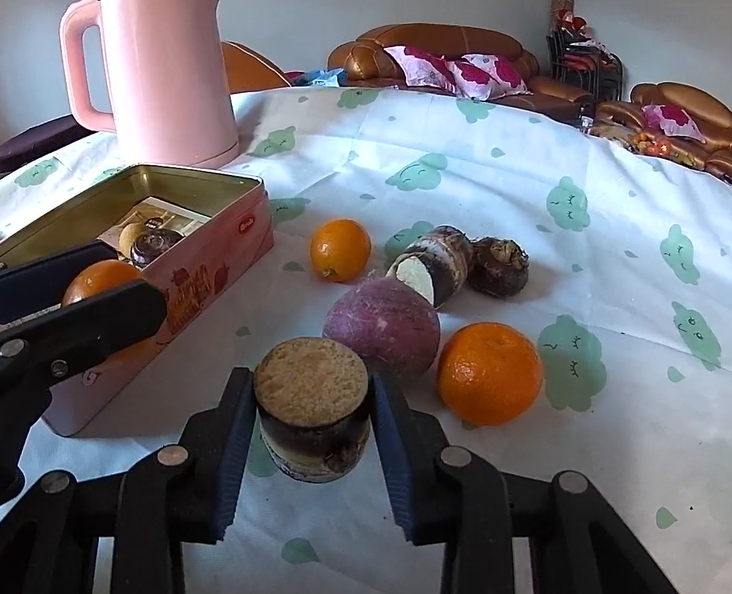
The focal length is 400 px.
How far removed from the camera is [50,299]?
0.358 feet

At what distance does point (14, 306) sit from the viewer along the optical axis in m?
0.10

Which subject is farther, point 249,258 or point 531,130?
point 531,130

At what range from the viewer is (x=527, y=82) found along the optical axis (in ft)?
9.27

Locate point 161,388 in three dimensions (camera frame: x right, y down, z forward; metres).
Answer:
(-0.100, 0.047, 0.177)

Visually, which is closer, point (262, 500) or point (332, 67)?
point (262, 500)

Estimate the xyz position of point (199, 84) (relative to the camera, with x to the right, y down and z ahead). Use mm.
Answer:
(-162, -214, 336)

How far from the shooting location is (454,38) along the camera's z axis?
100.87 inches

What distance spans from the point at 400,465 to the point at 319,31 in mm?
2890

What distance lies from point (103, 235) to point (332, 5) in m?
2.75

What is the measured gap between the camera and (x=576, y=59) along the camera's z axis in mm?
2954

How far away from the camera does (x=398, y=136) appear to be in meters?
0.39

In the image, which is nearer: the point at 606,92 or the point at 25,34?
the point at 25,34

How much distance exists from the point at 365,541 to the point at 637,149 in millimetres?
2084

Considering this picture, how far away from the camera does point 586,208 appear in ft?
1.07

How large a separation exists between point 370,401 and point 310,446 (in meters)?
0.02

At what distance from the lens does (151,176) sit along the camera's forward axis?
298 millimetres
